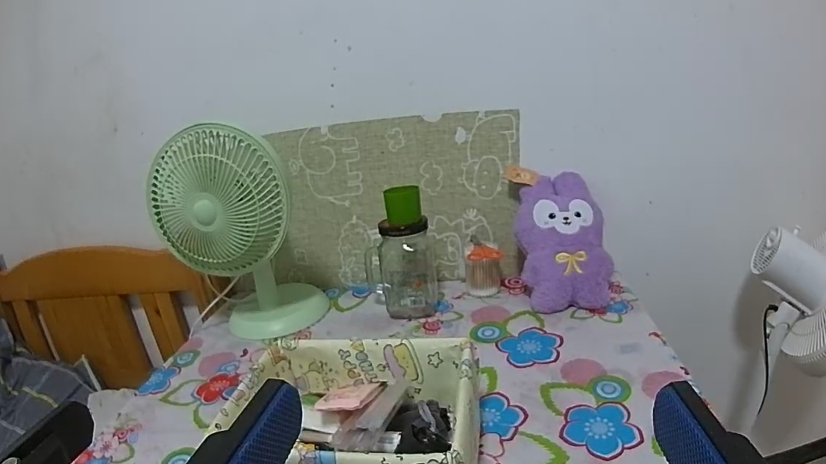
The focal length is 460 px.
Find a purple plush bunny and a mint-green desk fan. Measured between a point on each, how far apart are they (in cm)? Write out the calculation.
Purple plush bunny: pixel (559, 221), depth ≈ 66.2 cm
Mint-green desk fan: pixel (215, 181), depth ≈ 50.2 cm
Difference across the image ≈ 45.5 cm
Depth difference = 66.2 - 50.2 = 16.0 cm
Distance = √(difference across the image² + depth difference²) = √(45.5² + 16.0²) = 48.2 cm
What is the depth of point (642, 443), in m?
0.383
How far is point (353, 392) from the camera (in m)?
0.357
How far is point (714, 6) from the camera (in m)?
0.633
